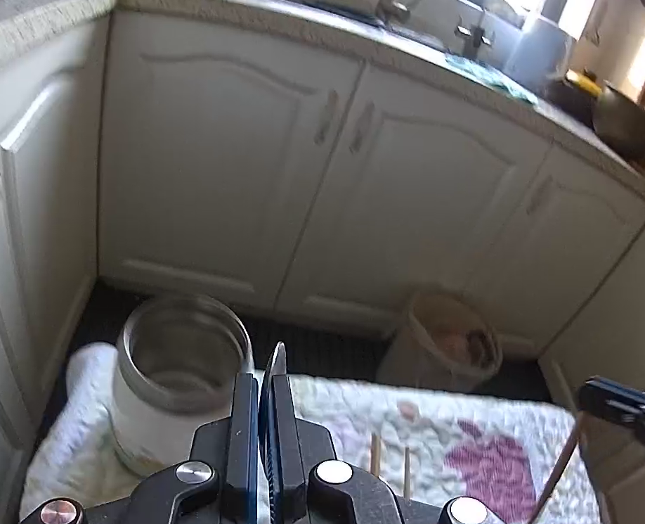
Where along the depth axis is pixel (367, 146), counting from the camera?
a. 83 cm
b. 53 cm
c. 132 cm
a.
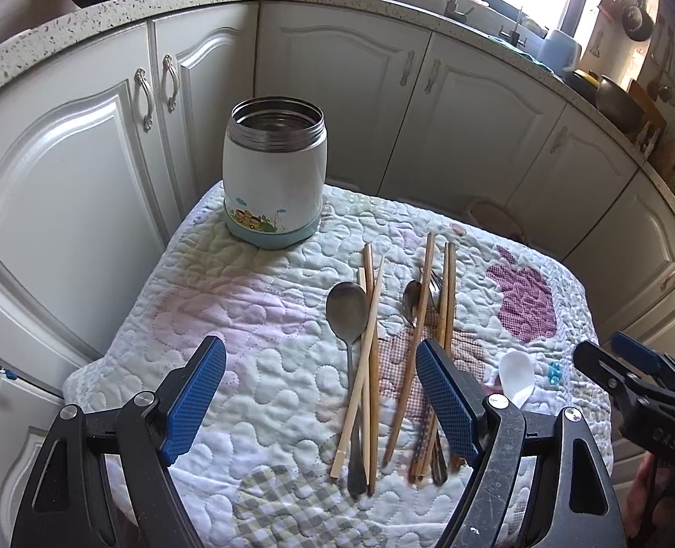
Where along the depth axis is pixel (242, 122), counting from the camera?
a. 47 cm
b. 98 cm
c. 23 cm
c.
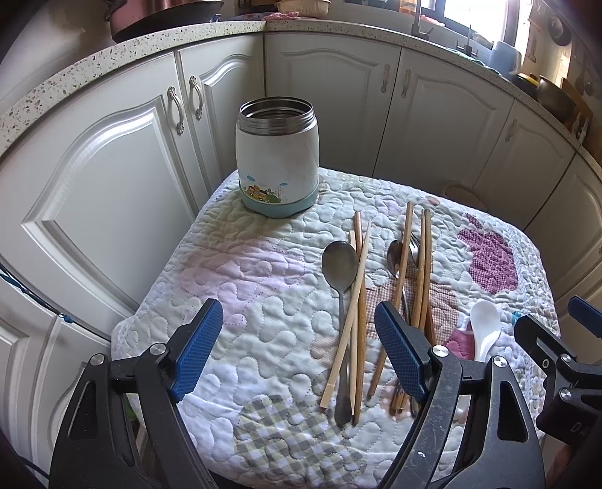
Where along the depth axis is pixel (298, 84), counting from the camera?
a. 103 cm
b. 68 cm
b.
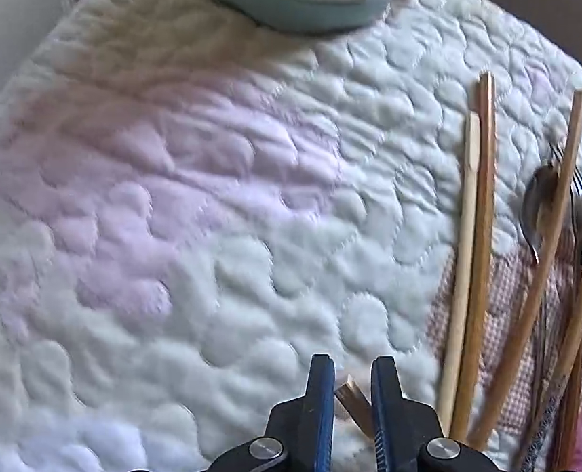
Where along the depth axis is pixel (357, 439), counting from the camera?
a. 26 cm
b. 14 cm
b.
